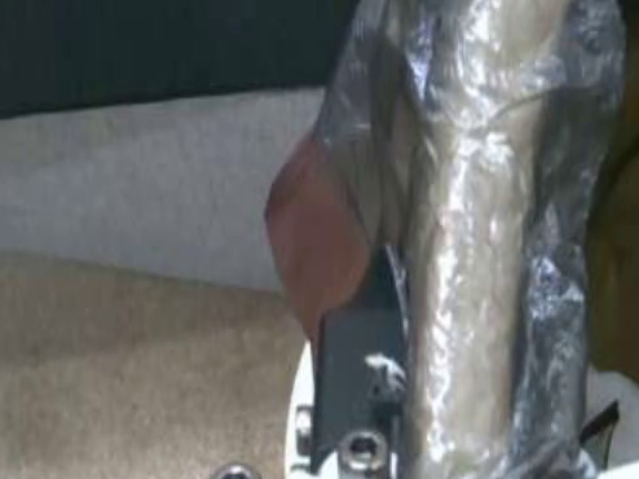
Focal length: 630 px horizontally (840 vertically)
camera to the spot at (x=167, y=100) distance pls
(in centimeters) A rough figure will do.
36
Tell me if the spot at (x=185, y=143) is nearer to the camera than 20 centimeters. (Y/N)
N
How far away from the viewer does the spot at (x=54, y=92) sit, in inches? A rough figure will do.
14
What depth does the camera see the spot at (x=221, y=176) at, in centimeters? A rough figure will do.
44
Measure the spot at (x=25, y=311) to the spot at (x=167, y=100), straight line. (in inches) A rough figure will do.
10
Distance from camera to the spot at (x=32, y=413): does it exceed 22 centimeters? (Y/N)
Y
